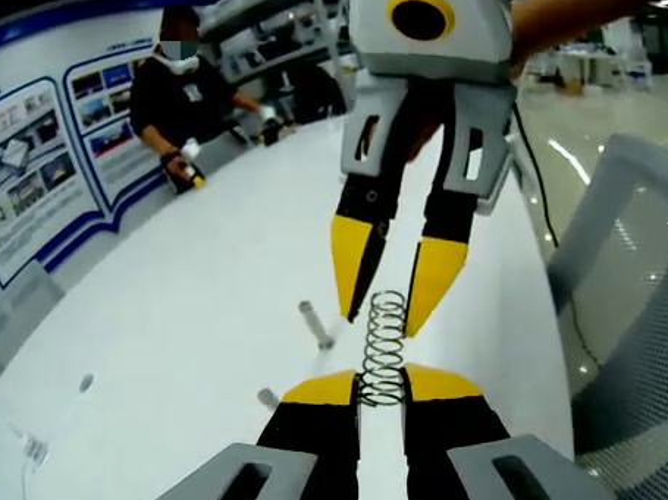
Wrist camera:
<question>what depth is pixel (586,150) at
Answer in m. No need to be exact.</question>
<answer>approx. 1.8 m</answer>
<question>Check which of pixel (633,162) and pixel (329,271) is farther from the camera.</question>
<answer>pixel (329,271)</answer>
<question>What's the distance between pixel (115,270) and pixel (586,150), in m? No need to be exact.</question>
<answer>approx. 3.0 m</answer>
<question>is pixel (115,270) further away than 0.95 m from cam
Reply YES or NO.</question>
<answer>NO</answer>
<question>Estimate depth: pixel (121,178). Answer in m. No need to be exact.</question>
<answer>approx. 1.9 m</answer>
